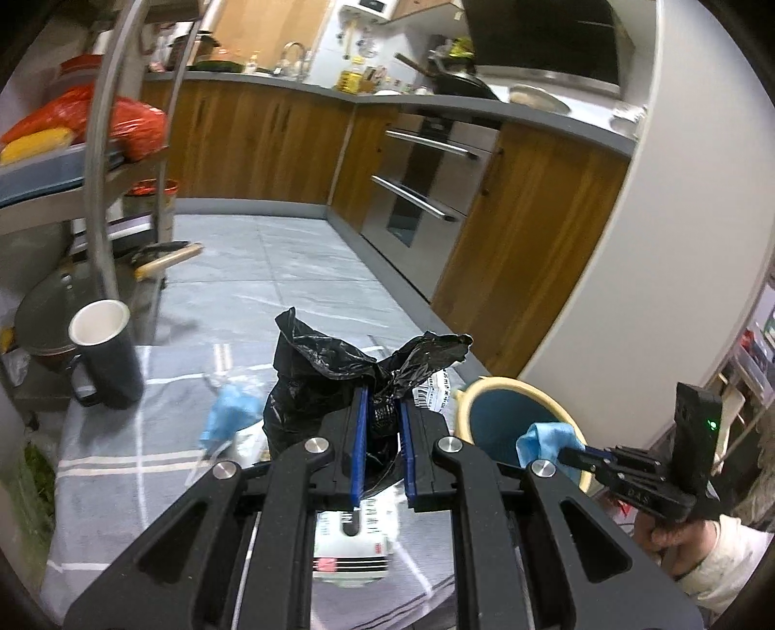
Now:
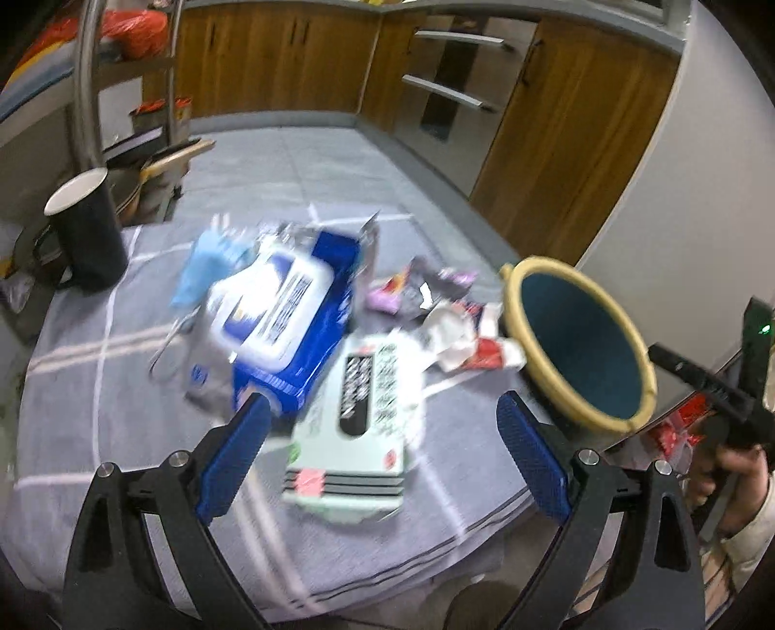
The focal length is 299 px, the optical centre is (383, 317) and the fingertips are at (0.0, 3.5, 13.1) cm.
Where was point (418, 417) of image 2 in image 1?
[393, 519]
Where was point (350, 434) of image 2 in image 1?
[350, 534]
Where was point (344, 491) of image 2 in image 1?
[349, 568]
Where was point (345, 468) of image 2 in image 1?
[349, 555]
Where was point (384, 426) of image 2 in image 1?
[372, 527]
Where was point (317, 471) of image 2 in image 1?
[331, 558]
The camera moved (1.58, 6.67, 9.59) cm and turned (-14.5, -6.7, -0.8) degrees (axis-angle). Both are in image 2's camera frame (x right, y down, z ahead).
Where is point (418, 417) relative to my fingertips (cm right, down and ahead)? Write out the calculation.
In image 1: (393, 519)
Lens distortion: too large to triangulate
Depth by eye ≈ 20.8 cm
Right of the camera ≈ 2.5 cm
Down from the camera ≈ 7.3 cm
Offset = (right, down, depth) - fingertips = (2.5, 7.3, 20.8) - (0.0, 3.5, 13.1) = (2.5, 3.8, 7.7) cm
Between the fingers? no
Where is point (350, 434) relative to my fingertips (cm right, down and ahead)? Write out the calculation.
In image 1: (350, 534)
Lens distortion: too large to triangulate
Depth by eye ≈ 17.0 cm
Right of the camera ≈ -2.0 cm
Down from the camera ≈ 7.1 cm
Offset = (right, down, depth) - fingertips = (-2.0, 7.1, 17.0) - (0.0, 3.5, 13.1) = (-2.0, 3.6, 3.9) cm
Between the fingers? no
